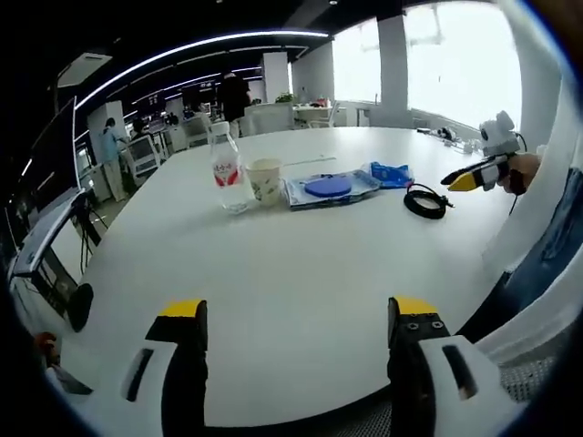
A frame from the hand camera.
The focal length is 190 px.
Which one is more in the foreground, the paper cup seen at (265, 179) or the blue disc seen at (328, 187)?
The paper cup
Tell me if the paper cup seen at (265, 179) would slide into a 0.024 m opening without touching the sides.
Nope
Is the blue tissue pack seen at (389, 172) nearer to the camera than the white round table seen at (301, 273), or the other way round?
The white round table
